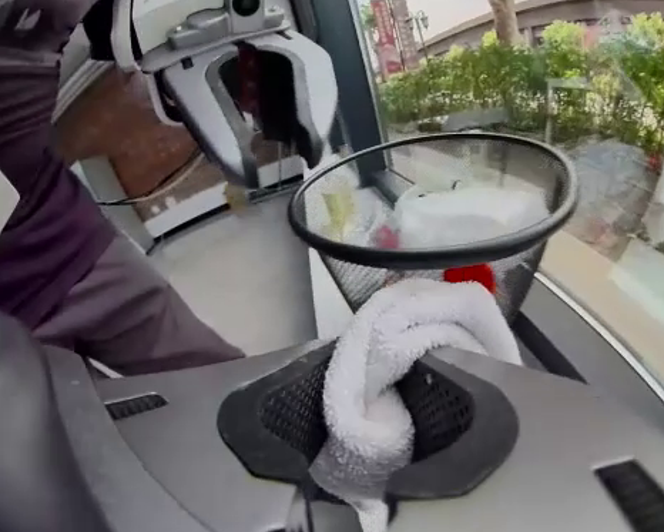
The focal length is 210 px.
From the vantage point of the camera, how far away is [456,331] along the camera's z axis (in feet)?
0.291

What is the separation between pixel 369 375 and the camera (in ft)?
0.278

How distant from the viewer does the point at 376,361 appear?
0.086m

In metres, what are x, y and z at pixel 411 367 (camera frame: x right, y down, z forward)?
(0.032, 0.044, 0.086)

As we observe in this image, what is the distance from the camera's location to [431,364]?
0.256 feet

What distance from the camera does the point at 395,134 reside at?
592mm

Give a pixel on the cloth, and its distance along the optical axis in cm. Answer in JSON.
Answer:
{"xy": [388, 335], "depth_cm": 8.8}

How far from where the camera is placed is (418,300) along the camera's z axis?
0.091 meters

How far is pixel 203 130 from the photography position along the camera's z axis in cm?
8.8

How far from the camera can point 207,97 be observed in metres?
0.089
